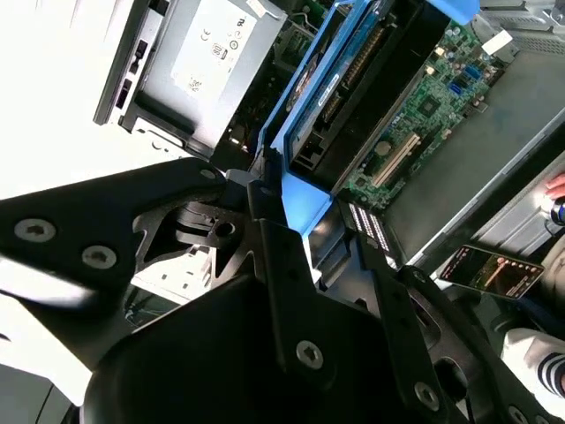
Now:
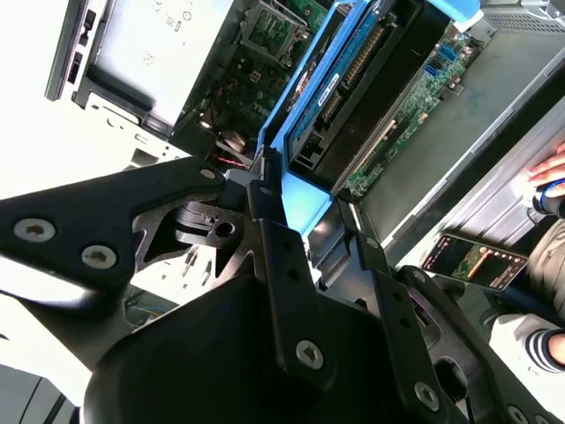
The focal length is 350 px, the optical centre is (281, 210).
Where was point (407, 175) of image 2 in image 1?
[432, 190]
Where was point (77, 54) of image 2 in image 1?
[126, 81]
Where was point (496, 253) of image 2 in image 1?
[513, 263]
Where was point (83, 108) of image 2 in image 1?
[129, 131]
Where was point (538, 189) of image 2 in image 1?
[556, 202]
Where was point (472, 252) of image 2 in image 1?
[490, 262]
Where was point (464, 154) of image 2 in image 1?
[496, 175]
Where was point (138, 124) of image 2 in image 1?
[181, 146]
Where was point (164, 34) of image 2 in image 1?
[211, 62]
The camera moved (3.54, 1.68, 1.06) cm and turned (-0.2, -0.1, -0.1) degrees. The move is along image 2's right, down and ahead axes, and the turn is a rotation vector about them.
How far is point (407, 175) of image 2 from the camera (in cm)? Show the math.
In image 1: (432, 190)
Lens distortion: small
Corrected for the turn = (432, 190) rotated by (0.2, 0.1, 0.1) degrees = (433, 189)
Shift in x = 433 - 407 = 26 px
Pixels from centre = 433 - 281 = 152 px
Depth = (focal length * move right - pixels from centre * move ahead) / shift = (350 * 3.54 - 152 * 1.06) / 26 = (1239 - 161.12) / 26 = 1077.88 / 26 = 41.5 cm
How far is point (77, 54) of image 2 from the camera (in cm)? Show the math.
In image 1: (126, 81)
Lens distortion: small
Corrected for the turn = (126, 81) rotated by (0.2, 0.1, 0.1) degrees = (127, 79)
Shift in x = 127 - 77 = 50 px
Pixels from centre = 127 - 281 = -154 px
Depth = (focal length * move right - pixels from centre * move ahead) / shift = (350 * 3.54 - (-154) * 1.06) / 50 = (1239 - (-163.24)) / 50 = 1402.24 / 50 = 28.0 cm
